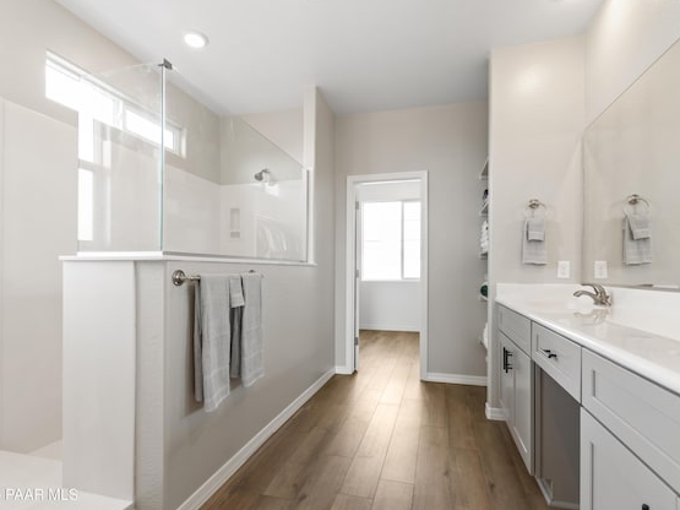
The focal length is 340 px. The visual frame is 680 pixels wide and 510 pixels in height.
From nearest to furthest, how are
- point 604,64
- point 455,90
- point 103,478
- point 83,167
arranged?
point 103,478 → point 83,167 → point 604,64 → point 455,90

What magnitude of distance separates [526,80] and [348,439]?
277 cm

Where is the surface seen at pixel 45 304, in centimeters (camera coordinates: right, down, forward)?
(-173, 29, 205)

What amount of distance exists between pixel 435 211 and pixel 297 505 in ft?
8.70

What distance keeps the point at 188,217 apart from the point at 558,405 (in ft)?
6.58

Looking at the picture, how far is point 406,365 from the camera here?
3807mm

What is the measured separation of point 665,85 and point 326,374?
10.2 ft

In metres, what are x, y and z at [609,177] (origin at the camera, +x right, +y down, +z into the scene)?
(1.58, -0.45, 1.97)

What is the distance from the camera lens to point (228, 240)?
2108mm

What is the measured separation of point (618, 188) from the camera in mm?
1863

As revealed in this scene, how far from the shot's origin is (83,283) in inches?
59.2

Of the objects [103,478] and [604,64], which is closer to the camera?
[103,478]

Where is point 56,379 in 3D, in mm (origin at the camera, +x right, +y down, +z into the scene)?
(-1694, 747, 2085)

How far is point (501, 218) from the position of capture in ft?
8.10

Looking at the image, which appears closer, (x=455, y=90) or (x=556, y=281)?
(x=556, y=281)

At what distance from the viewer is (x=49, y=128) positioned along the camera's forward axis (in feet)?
6.83

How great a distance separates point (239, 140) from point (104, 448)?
6.28 ft

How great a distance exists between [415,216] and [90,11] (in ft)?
15.3

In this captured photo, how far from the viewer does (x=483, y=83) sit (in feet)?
9.76

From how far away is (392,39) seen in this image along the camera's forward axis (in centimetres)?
245

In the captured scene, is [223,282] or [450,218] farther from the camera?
[450,218]

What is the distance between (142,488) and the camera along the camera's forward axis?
1390 mm

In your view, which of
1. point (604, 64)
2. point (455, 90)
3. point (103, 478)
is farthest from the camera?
point (455, 90)
